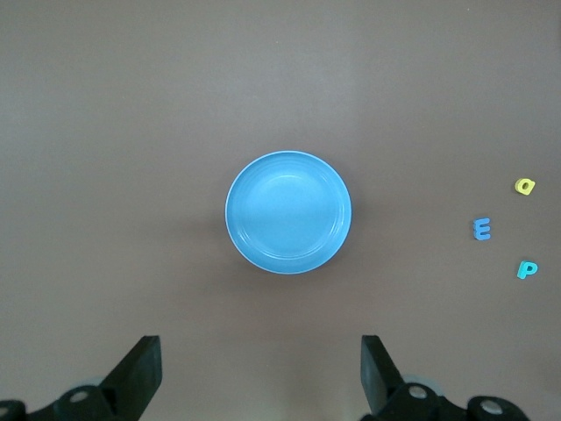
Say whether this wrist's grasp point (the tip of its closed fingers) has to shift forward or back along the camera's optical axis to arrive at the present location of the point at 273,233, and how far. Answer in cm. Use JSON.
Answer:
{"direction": "forward", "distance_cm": 39.2}

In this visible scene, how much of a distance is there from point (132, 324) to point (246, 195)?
0.310 metres

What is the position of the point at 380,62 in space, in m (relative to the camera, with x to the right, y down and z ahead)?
(0.148, -0.230, 0.512)

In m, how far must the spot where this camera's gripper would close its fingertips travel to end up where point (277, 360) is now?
0.490

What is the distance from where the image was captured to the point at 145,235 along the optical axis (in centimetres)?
56.2

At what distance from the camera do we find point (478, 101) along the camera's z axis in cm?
52.4

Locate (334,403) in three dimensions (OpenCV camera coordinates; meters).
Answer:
(0.095, 0.352, 0.630)

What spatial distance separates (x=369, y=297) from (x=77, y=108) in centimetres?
56.4

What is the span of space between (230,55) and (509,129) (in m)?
0.451

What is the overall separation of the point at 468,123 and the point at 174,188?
0.477 meters

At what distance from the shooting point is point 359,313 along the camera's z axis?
23.35 inches

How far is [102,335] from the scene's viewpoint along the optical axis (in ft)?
1.965

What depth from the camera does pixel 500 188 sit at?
21.74 inches

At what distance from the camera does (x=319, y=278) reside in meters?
0.580

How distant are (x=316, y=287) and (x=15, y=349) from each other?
550 mm

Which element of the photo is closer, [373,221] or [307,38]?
[307,38]

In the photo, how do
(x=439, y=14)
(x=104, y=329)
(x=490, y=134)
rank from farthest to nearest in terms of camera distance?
(x=104, y=329), (x=490, y=134), (x=439, y=14)

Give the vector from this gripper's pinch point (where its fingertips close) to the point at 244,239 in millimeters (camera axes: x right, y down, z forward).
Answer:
(-51, -23, 384)

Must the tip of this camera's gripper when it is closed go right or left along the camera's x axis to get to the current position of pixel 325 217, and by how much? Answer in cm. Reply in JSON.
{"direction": "right", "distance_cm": 7.9}

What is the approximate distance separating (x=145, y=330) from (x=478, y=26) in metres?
0.728

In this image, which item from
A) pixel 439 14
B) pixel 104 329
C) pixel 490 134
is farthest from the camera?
pixel 104 329

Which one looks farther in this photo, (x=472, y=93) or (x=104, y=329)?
(x=104, y=329)

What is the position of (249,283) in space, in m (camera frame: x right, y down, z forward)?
(-0.058, 0.119, 0.581)

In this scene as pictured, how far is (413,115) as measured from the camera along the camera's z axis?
52.8 cm

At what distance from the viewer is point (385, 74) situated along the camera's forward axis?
515mm

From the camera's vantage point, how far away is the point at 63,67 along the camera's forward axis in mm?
510

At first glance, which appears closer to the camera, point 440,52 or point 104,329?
point 440,52
